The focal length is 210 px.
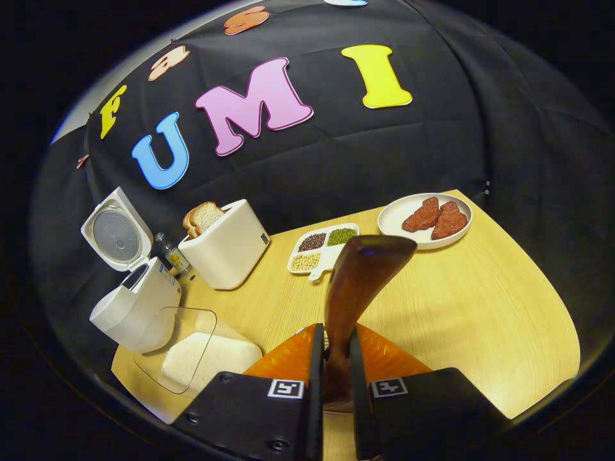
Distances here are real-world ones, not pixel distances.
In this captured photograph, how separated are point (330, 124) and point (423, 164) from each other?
0.327 m

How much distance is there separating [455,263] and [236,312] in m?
0.419

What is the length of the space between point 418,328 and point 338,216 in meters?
0.536

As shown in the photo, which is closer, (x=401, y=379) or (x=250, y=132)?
(x=401, y=379)

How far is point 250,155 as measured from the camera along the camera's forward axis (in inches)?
24.35

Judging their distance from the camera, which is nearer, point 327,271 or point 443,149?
point 327,271

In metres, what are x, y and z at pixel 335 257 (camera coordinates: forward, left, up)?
(0.384, -0.052, -0.058)

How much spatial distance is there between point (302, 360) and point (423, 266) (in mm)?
269

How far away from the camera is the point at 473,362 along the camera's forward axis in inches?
4.56

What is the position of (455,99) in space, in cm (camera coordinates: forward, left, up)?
(40.9, -46.6, 51.0)

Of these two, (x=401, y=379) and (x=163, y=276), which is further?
(x=163, y=276)

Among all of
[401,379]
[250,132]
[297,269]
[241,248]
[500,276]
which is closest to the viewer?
[401,379]

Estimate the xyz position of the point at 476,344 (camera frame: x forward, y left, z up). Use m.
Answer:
(0.133, -0.180, -0.145)

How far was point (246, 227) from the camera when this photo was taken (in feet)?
1.717

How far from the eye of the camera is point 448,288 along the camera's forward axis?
22.3 centimetres

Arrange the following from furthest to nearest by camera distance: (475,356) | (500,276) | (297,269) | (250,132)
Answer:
(250,132) → (297,269) → (500,276) → (475,356)

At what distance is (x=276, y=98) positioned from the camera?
1.658 feet

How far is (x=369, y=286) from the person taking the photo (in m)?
0.082

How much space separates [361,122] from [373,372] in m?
0.643

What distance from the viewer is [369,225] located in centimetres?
45.7

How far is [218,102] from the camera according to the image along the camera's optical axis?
51.5cm

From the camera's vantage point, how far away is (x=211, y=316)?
0.247m

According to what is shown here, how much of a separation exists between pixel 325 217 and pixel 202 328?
0.542 meters
